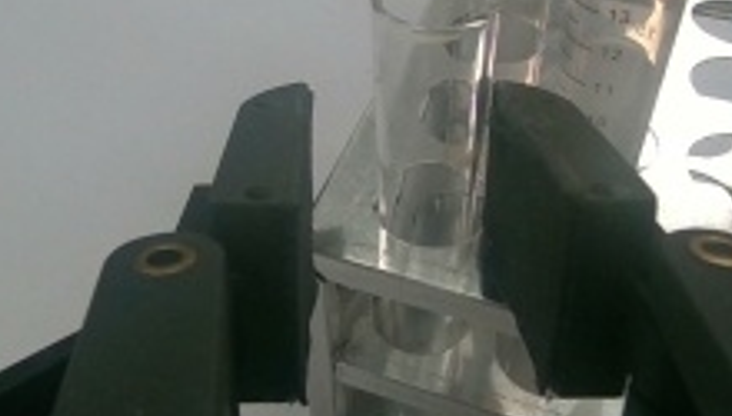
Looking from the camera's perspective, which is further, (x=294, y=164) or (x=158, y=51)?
(x=158, y=51)

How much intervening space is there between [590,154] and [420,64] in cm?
2.2

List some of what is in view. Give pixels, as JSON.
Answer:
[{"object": "open clear glass tube", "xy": [427, 111]}]

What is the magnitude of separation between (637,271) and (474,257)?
0.026 metres

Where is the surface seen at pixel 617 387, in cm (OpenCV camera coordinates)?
(2.8, 2.0, 8.3)

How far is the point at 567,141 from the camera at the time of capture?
0.276ft

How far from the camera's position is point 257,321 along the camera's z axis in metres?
0.082

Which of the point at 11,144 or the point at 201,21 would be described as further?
the point at 201,21

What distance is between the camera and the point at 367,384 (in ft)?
0.432

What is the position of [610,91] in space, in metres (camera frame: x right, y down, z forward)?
(0.037, -0.018, 0.108)

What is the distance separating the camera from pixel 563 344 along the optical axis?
0.080 metres

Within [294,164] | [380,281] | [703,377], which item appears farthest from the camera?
[380,281]

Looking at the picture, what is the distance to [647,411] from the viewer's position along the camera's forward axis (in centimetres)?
7.6

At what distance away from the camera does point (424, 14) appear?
7.9cm

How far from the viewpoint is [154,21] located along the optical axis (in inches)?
10.89

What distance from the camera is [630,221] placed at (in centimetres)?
7.5

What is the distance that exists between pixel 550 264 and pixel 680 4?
4.5 cm
